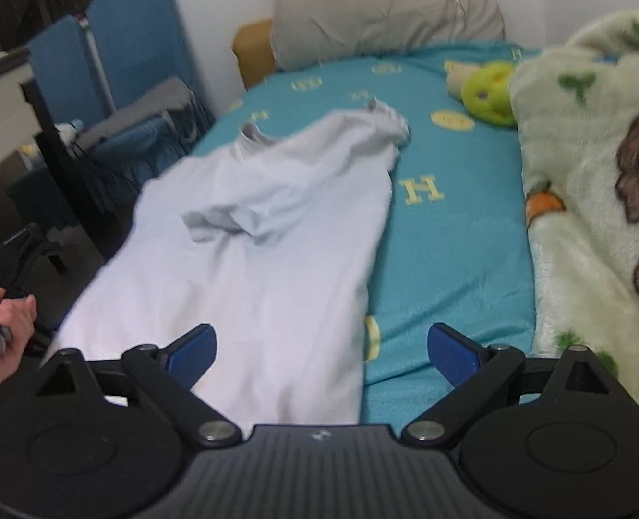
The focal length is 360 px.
What's the z-distance of the point at x=379, y=237 from the camera, in cm? Roughly is fine. Use a full sentence.
The camera is separated from the point at x=379, y=237 by 31 centimetres.
From this vantage point, how far off is the green lion blanket at x=605, y=195, in cm? Roughly is fine. Use a full sentence.
In camera coordinates, the green lion blanket at x=605, y=195 has a depth of 22 centimetres.
Nearer to camera: the grey pillow at x=384, y=8, or the teal bed sheet at x=456, y=214? Use a full sentence.
Measured from the camera, the closer of the grey pillow at x=384, y=8 and the teal bed sheet at x=456, y=214 is the teal bed sheet.
